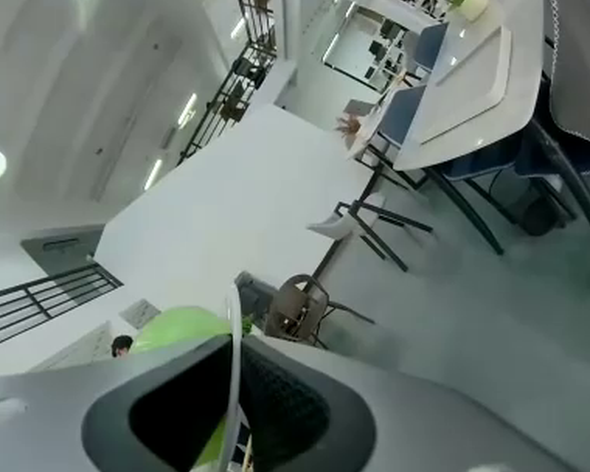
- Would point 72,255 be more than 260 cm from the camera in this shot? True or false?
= true
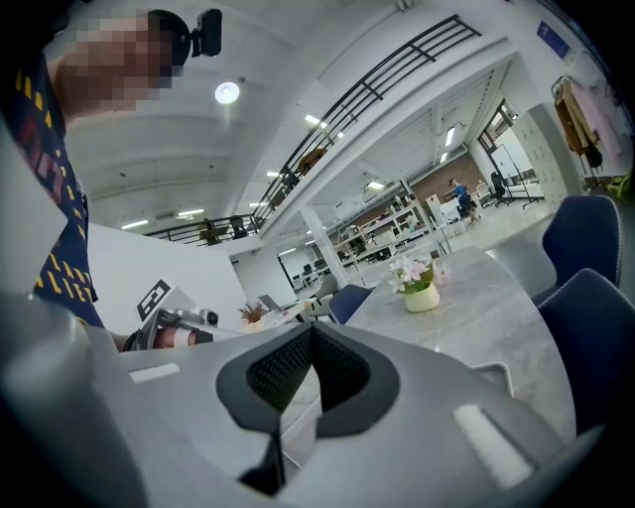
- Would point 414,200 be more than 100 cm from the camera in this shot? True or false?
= true
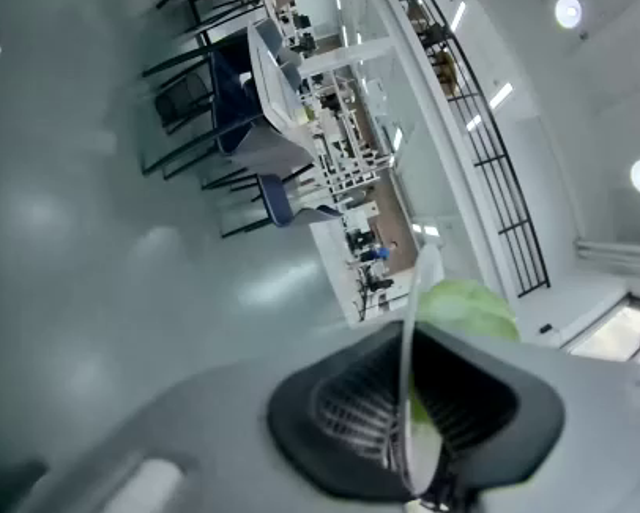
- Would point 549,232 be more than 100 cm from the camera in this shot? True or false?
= true
